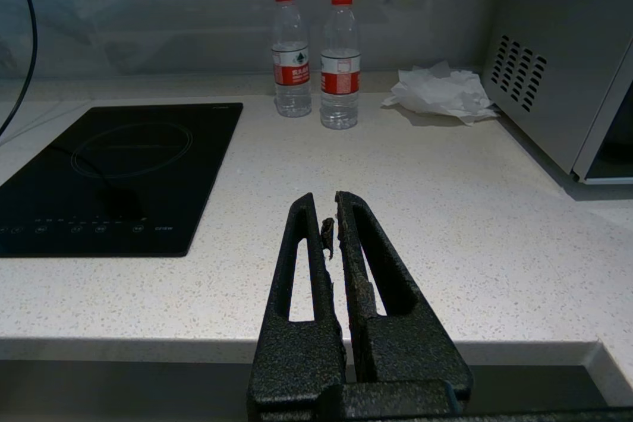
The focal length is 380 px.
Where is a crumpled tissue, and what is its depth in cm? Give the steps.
Position in the image: (440, 90)
Opposite edges: (398, 80), (492, 101)
Size in pixels = sqrt((492 - 398)^2 + (101 - 80)^2) = 96 px
Physical size ≈ 16.7 cm
Distance = focal length * physical size / size in pixels = 380 * 16.7 / 96 = 66.1 cm
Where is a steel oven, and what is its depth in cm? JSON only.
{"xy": [574, 83], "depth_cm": 45.5}
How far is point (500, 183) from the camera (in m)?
0.498
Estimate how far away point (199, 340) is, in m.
0.330
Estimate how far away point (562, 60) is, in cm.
47.3
